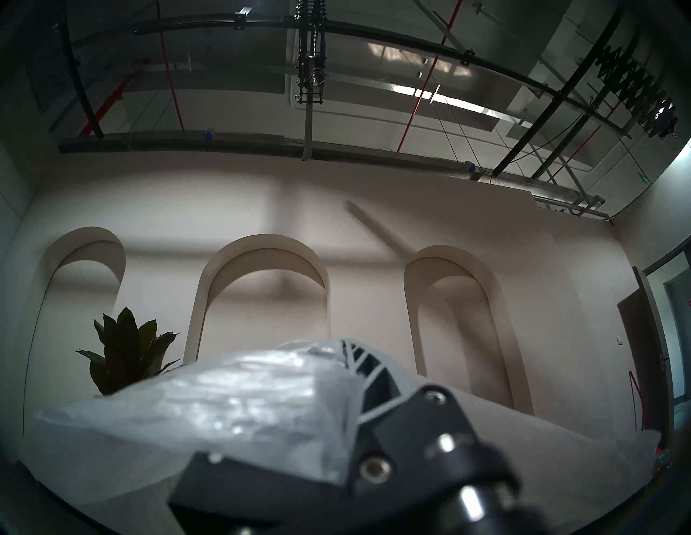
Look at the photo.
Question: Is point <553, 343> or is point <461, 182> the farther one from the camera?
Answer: point <461, 182>

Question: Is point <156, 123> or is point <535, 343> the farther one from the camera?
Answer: point <156, 123>

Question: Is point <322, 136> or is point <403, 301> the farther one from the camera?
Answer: point <322, 136>

